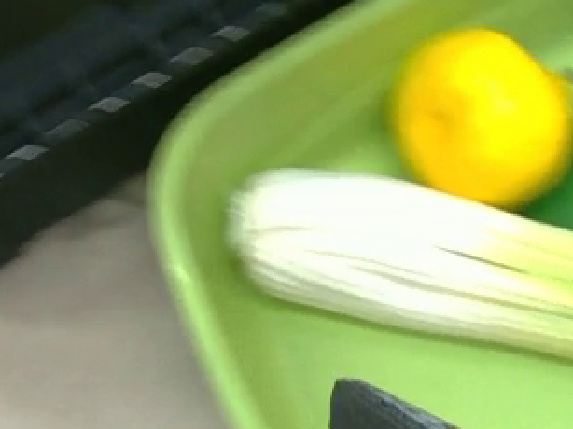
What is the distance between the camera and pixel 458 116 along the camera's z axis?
1.138ft

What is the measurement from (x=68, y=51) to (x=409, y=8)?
5.93 inches

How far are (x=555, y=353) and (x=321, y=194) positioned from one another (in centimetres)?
11.0

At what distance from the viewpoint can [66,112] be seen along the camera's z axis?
0.293 metres

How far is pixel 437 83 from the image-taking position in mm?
354

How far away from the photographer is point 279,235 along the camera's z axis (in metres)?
0.342

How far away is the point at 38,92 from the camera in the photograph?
11.24 inches

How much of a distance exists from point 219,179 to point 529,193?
0.126m

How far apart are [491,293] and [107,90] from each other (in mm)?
170

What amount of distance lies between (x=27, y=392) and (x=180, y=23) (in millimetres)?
181

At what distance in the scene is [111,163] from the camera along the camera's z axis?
1.186 ft

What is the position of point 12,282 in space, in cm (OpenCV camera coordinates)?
(-13.4, 3.4, 38.1)

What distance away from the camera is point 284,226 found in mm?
343

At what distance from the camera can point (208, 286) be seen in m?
0.311

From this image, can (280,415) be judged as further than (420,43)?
No

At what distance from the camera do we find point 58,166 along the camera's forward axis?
13.17 inches

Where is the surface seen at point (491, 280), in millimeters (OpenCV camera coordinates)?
(77, 26, 344)

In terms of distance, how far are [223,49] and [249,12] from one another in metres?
0.017

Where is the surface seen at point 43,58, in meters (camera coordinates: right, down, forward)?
(-0.088, -0.057, 0.283)
